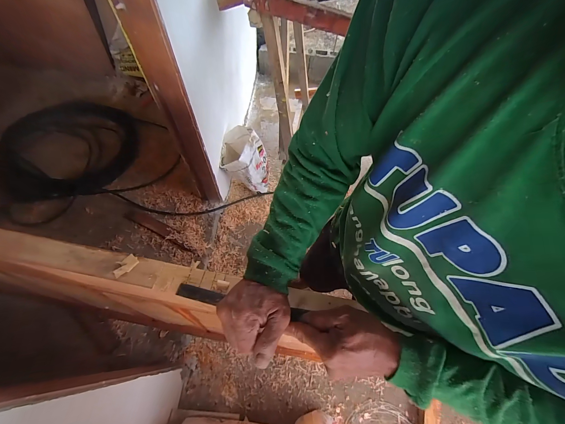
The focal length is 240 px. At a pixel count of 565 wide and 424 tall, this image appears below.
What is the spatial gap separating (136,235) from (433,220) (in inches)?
54.06

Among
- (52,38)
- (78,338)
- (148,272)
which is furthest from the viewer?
(52,38)

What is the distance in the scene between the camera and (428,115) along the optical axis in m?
0.168

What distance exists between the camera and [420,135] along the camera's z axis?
0.604 feet

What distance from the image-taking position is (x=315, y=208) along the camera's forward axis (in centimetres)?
32.8

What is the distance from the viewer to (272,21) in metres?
0.802

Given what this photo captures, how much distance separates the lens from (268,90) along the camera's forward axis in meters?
2.042

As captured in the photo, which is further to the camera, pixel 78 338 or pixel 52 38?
pixel 52 38

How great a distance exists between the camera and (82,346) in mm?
972

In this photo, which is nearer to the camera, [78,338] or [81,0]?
[78,338]

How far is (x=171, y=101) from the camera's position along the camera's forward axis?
83.0 centimetres

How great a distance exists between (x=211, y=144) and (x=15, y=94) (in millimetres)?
1299

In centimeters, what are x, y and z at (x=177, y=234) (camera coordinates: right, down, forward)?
(-53.9, 11.8, 125.6)

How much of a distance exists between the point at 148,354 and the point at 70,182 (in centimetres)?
104.5

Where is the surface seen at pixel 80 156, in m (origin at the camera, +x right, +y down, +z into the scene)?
(-1.271, -0.350, 1.534)

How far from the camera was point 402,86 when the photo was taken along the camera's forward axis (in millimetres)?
176

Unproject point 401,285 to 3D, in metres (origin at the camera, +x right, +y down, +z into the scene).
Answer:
(0.144, 0.089, 0.294)

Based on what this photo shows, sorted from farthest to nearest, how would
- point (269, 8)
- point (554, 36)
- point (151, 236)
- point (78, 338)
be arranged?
point (151, 236) > point (78, 338) > point (269, 8) > point (554, 36)

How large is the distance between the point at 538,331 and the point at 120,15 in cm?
91.6

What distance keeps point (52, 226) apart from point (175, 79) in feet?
3.501

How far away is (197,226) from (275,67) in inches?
33.27

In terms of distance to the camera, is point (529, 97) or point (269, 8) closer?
point (529, 97)

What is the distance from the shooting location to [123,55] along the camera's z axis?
1.655 m
